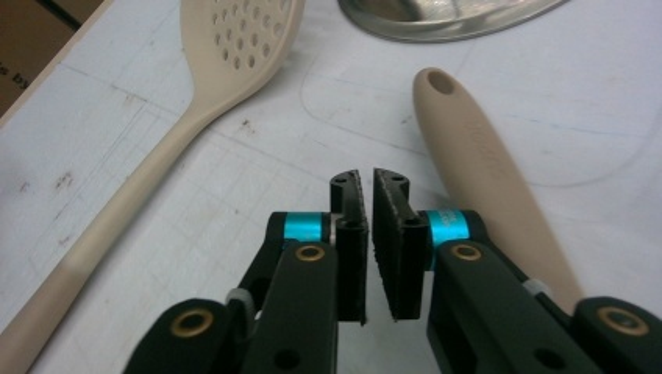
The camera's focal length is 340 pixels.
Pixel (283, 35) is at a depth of 158 mm.
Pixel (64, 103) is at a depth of 295 mm.
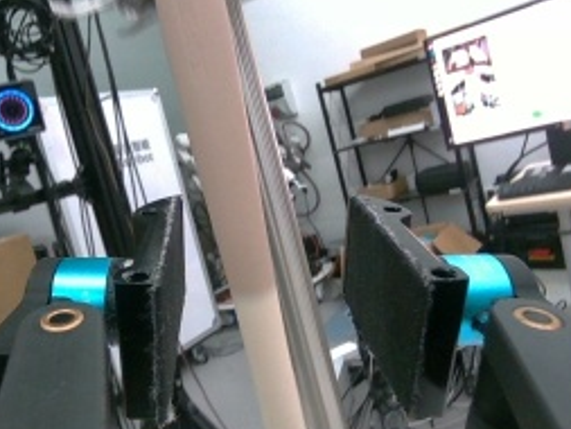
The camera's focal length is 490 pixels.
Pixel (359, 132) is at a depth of 3092 mm.
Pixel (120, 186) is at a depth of 1341 mm.
